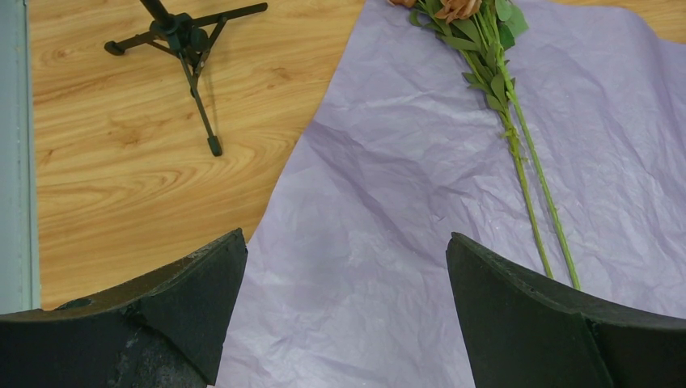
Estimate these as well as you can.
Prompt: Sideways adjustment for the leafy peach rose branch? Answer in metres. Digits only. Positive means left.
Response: -0.138

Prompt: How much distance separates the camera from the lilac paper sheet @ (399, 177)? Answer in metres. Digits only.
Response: 0.353

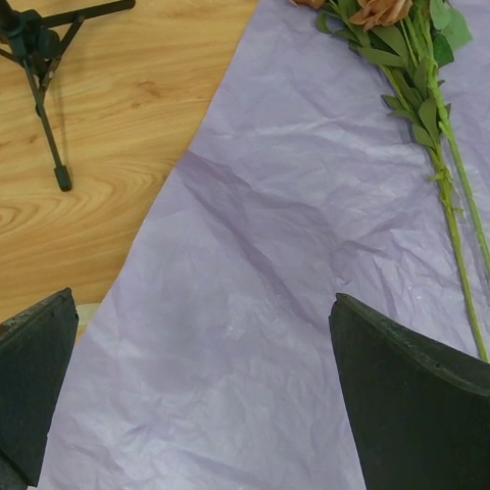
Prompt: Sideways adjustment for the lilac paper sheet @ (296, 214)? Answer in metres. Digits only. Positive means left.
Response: -0.073

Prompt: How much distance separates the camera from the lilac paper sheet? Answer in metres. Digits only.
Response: 0.355

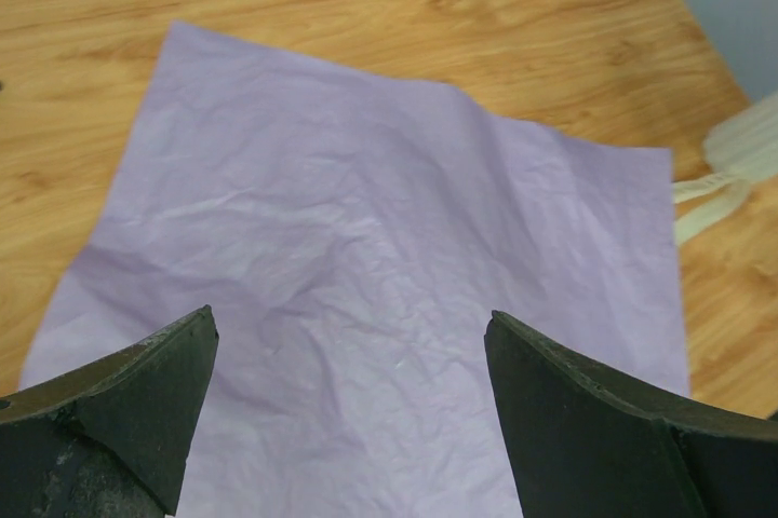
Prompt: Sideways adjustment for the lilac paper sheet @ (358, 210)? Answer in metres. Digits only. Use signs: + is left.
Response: -0.003

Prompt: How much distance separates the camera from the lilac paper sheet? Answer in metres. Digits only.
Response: 0.424

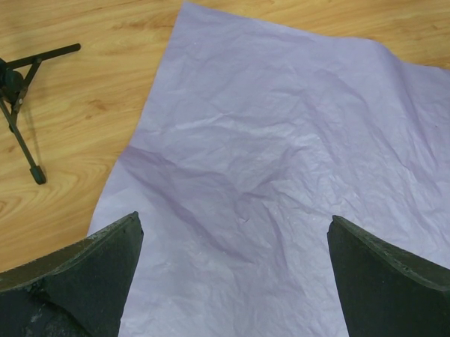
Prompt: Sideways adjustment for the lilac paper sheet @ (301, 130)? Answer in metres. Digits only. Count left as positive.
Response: -0.083

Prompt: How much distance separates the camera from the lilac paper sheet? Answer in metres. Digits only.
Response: 0.420

